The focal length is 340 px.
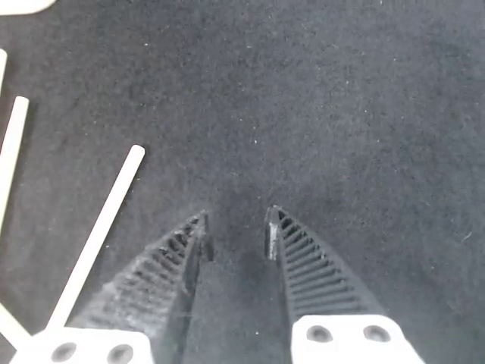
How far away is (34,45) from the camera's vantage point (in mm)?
161

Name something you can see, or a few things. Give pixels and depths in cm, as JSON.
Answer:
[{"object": "chopstick", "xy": [102, 228], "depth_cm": 14.9}]

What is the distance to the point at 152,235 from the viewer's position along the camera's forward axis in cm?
15.0

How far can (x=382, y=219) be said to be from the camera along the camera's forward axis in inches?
6.02

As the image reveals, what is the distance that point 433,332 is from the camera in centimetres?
14.7

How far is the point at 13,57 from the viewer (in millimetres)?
160

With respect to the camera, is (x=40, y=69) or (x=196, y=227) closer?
(x=196, y=227)

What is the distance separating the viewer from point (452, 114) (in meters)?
0.16

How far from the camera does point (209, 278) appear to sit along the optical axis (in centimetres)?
14.8

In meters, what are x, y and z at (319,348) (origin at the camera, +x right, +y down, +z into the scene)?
(0.017, 0.036, 0.073)

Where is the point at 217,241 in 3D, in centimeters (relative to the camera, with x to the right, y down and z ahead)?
(-0.9, 2.8, 15.0)

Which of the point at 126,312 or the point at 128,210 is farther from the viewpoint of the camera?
the point at 128,210

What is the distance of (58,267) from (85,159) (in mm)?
48

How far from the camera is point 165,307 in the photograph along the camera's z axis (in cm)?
8.7

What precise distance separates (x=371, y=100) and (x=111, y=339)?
0.14 metres

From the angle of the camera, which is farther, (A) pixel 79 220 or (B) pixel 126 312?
(A) pixel 79 220

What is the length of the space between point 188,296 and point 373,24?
0.487 ft

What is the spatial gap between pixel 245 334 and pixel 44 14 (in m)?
0.17
